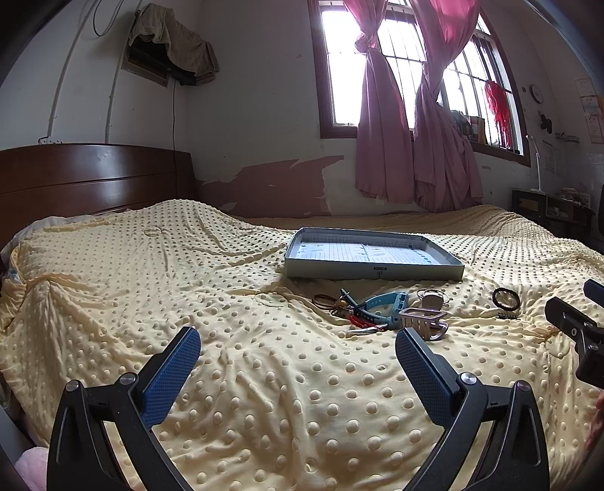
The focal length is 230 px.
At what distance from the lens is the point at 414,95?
1111 millimetres

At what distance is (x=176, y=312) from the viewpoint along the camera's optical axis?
29.7 centimetres

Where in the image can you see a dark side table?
(548, 207)

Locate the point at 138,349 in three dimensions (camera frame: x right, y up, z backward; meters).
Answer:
(-0.188, -0.102, -0.213)

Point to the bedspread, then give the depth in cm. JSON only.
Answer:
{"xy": [188, 287], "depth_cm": 38.0}

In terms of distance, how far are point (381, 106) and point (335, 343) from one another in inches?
55.48

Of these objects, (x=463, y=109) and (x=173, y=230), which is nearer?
(x=173, y=230)

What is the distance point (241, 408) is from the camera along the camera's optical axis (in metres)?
0.16

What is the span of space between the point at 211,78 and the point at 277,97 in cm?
53.3

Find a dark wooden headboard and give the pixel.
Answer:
(90, 178)

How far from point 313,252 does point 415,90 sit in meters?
1.49

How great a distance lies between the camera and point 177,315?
0.29m

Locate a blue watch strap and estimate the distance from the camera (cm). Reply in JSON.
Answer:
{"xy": [384, 304], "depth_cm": 31.8}

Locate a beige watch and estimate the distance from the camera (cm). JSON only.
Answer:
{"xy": [423, 319], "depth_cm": 23.6}

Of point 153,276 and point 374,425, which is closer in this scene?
point 374,425

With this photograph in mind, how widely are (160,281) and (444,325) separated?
46.9 cm

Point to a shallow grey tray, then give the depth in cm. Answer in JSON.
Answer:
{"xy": [373, 271], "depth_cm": 38.5}

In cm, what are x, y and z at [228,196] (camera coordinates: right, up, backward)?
(-46.1, 43.9, -144.6)

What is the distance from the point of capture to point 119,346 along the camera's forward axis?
0.658 ft

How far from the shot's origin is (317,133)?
1262 millimetres

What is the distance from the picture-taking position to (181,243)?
545mm

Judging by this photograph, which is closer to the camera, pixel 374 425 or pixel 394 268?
pixel 374 425

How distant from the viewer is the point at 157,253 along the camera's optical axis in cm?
48.0
